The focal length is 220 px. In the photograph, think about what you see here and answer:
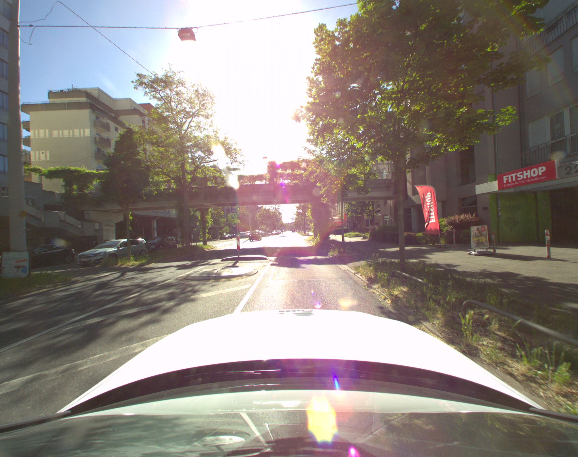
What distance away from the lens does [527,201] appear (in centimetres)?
1182

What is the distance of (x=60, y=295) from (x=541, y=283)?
11710 mm

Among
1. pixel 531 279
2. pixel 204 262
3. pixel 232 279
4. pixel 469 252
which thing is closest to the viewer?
pixel 531 279

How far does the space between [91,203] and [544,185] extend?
3488 cm

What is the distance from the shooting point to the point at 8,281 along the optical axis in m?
6.54

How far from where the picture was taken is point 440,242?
40.9ft

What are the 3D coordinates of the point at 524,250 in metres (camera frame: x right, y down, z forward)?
(9.43, 0.92, 8.82)

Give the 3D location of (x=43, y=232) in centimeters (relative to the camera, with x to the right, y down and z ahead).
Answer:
(-2143, 45, 1856)

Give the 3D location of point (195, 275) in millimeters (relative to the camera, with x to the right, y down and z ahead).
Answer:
(-3180, 1552, 7040)

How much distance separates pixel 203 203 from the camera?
2268cm

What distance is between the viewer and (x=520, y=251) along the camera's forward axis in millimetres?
8428

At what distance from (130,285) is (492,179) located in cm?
1730

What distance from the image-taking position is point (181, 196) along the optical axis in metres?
21.8

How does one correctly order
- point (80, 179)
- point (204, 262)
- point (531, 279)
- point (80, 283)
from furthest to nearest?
point (80, 179), point (204, 262), point (80, 283), point (531, 279)

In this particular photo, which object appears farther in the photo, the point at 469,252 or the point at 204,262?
the point at 204,262

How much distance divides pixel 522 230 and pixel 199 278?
16337mm

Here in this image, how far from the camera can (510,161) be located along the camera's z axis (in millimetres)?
11800

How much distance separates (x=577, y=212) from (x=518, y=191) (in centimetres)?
404

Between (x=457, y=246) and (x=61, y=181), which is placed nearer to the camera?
(x=457, y=246)

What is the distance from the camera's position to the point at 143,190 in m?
12.6

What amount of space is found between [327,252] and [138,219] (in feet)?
119

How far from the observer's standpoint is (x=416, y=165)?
565 cm

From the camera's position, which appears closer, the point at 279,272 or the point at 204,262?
the point at 279,272
